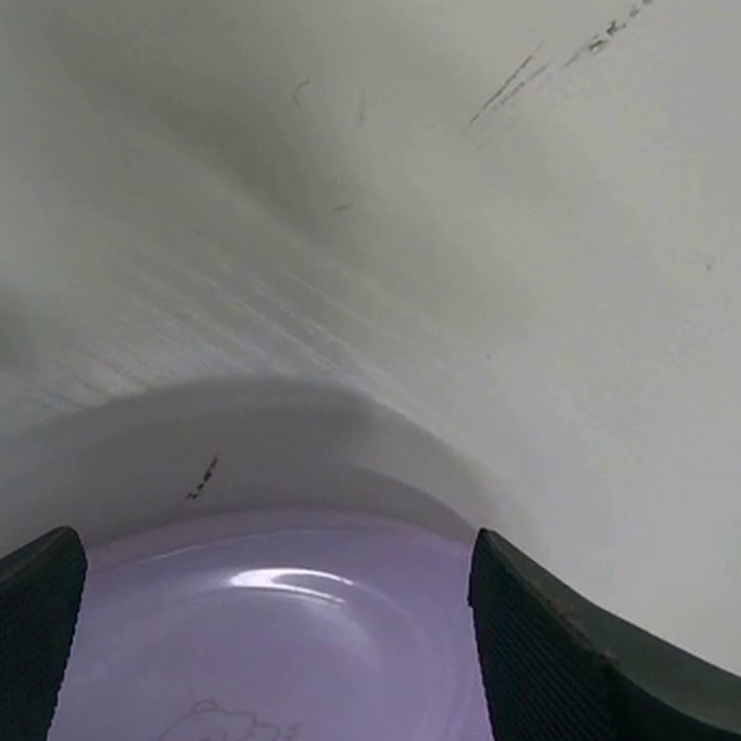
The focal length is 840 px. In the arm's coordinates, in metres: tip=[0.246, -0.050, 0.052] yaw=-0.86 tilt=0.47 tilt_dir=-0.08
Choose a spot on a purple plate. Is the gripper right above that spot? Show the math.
Purple plate: pixel (264, 739)
Where the gripper would land: (211, 423)
Gap right in the picture ~ 0.009 m
Gap up in the picture ~ -0.107 m
Picture right, in the arm's axes = (cos(yaw), sin(yaw)) = (cos(-0.86), sin(-0.86)) = (0.652, -0.758)
Picture up, in the arm's axes = (-sin(yaw), cos(yaw)) = (0.758, 0.652)
Move = gap right * picture right + gap up * picture up = 0.009 * (0.652, -0.758) + (-0.107) * (0.758, 0.652) = (-0.075, -0.077) m
New position = tip + move = (0.246, -0.050) + (-0.075, -0.077) = (0.171, -0.127) m
Length of the move = sqrt((-0.075)**2 + (-0.077)**2) = 0.107 m
Lined up (within 0.02 m)? 0.107 >= 0.02, so no
